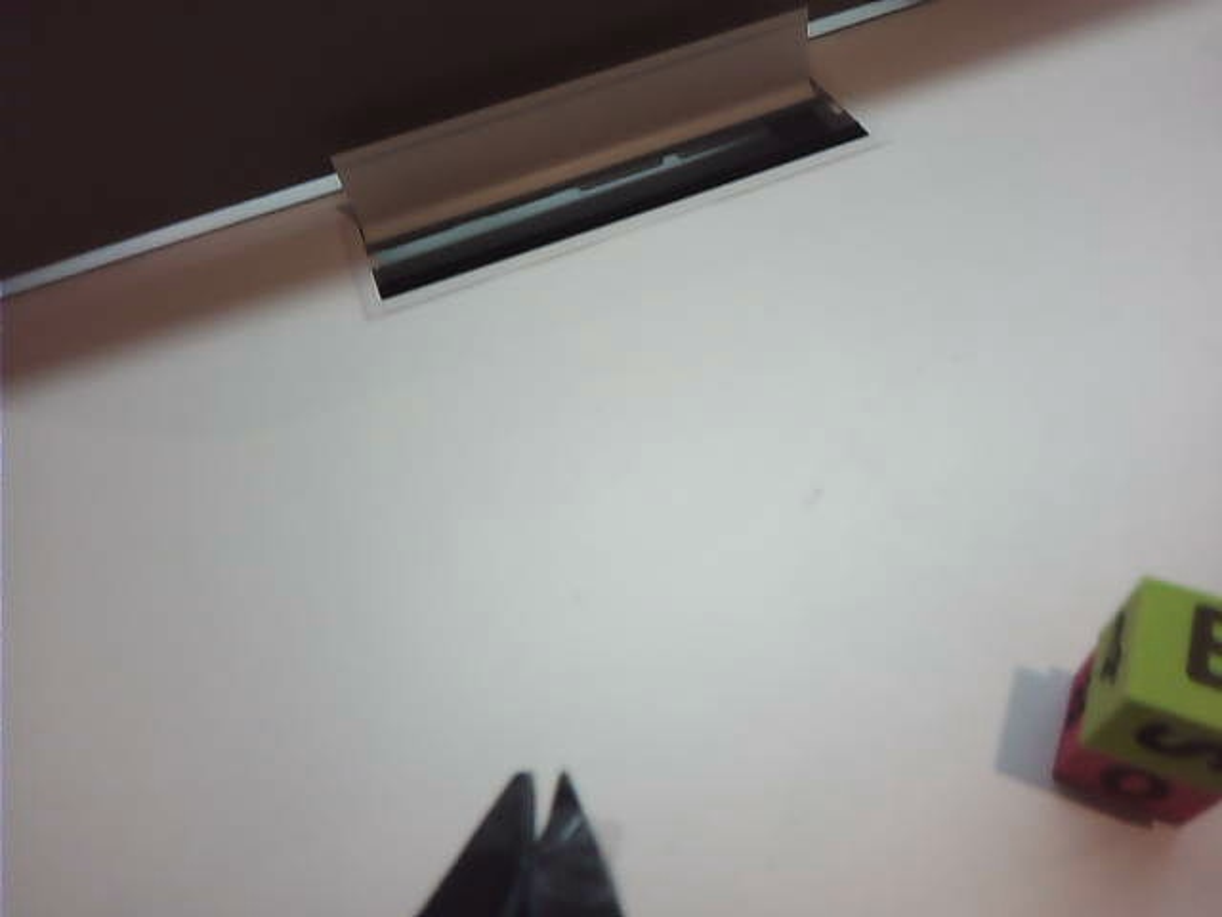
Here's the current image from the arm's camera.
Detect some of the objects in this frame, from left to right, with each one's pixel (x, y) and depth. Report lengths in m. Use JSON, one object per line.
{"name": "red letter block", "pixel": [1091, 772], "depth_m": 0.348}
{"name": "green letter block", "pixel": [1156, 688], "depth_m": 0.289}

